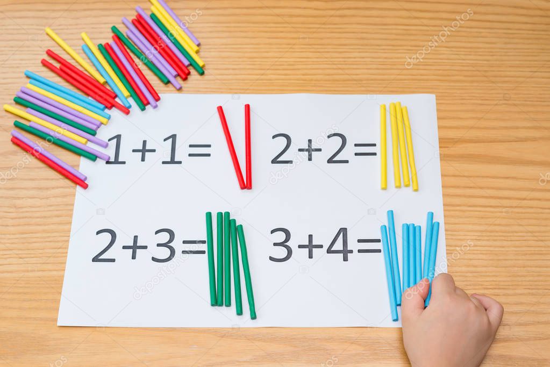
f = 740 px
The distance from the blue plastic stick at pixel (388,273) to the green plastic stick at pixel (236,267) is 124mm.
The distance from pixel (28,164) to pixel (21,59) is 108mm.
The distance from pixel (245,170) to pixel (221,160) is 23mm.
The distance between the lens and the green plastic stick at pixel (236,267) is 603mm.
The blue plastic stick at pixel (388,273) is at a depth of 603mm.
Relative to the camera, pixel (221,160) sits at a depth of 649mm.
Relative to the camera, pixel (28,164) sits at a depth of 648mm.
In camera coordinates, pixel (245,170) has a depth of 644mm.
